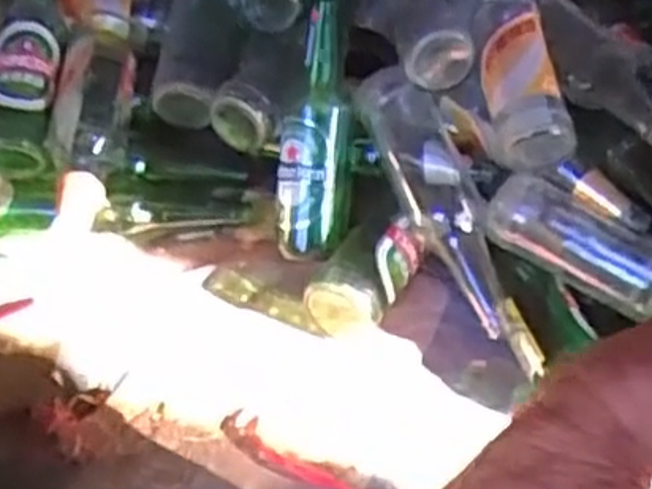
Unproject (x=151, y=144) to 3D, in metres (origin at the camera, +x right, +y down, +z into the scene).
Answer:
(-0.177, -0.102, 0.995)

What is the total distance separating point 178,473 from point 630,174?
0.452 metres

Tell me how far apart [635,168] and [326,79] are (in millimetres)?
297

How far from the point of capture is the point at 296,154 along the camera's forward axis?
2.830 ft

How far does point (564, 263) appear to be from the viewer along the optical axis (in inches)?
31.50

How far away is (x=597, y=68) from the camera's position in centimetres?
82.5

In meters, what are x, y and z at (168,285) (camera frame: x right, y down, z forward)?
(-0.142, 0.036, 0.896)

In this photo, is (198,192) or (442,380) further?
(198,192)

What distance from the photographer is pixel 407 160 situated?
0.898m

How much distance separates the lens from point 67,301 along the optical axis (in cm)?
89.9

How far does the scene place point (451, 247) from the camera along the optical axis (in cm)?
82.3

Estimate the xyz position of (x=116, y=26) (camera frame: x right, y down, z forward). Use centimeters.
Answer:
(-20.3, -21.3, 94.8)

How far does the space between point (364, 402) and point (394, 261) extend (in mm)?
125

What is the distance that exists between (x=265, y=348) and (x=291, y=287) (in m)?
0.063

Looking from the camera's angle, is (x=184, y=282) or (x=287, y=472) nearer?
(x=287, y=472)

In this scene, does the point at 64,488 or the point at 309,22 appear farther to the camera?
the point at 309,22

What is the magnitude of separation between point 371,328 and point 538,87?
256 mm

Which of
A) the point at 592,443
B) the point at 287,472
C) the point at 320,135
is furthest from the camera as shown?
the point at 320,135

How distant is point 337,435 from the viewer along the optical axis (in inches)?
33.66

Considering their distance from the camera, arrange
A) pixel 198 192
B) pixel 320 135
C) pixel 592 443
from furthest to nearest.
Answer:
1. pixel 198 192
2. pixel 320 135
3. pixel 592 443

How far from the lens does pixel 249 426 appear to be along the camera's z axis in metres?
0.812

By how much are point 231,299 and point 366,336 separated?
13.3cm

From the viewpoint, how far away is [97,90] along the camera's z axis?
110.5cm
